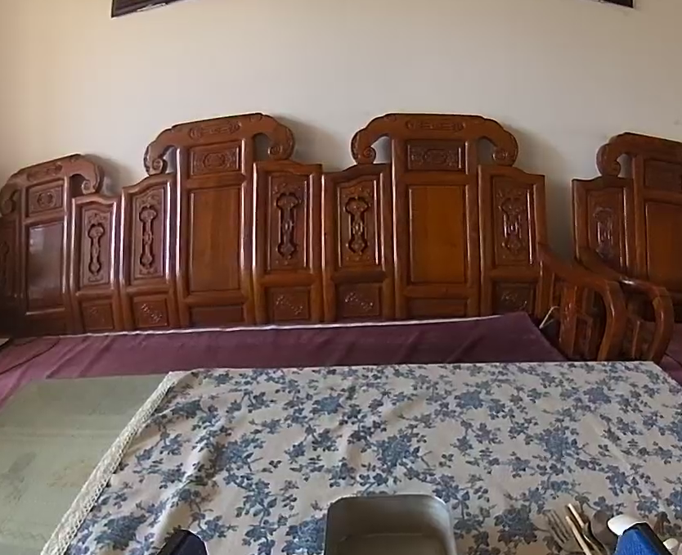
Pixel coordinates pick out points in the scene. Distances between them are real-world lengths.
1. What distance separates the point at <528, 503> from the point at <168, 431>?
approximately 54.1 cm
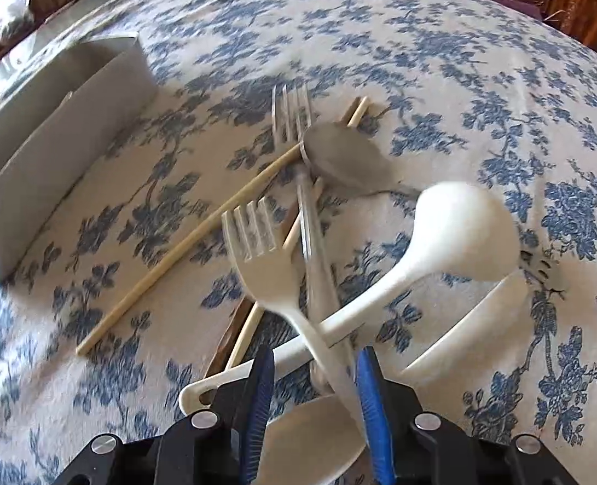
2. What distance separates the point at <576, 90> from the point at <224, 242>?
approximately 38.2 cm
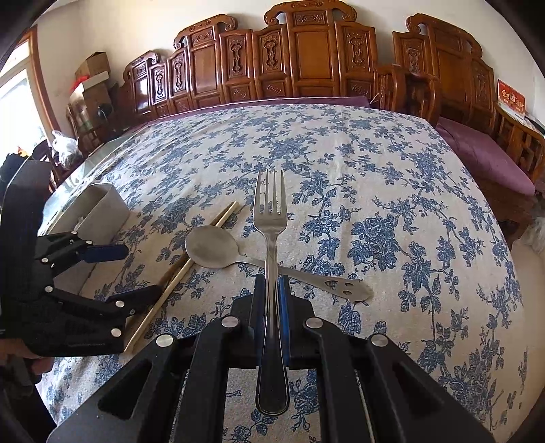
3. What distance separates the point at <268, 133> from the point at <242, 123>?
approximately 11.4 cm
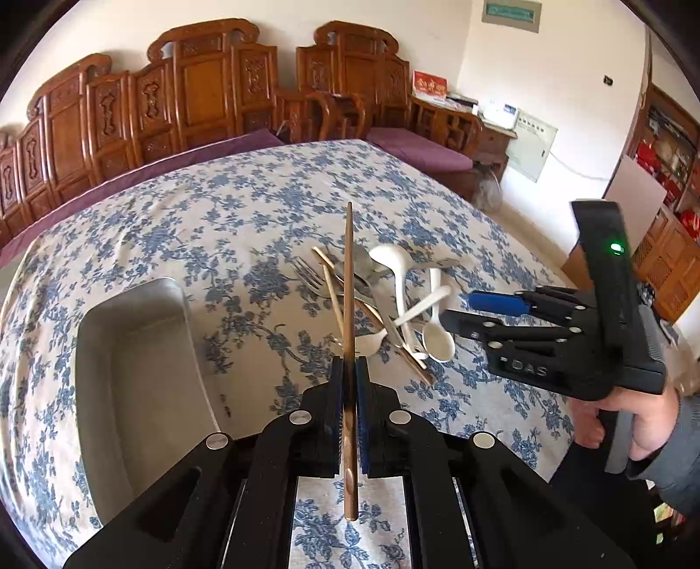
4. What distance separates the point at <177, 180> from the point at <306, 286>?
approximately 42.2 cm
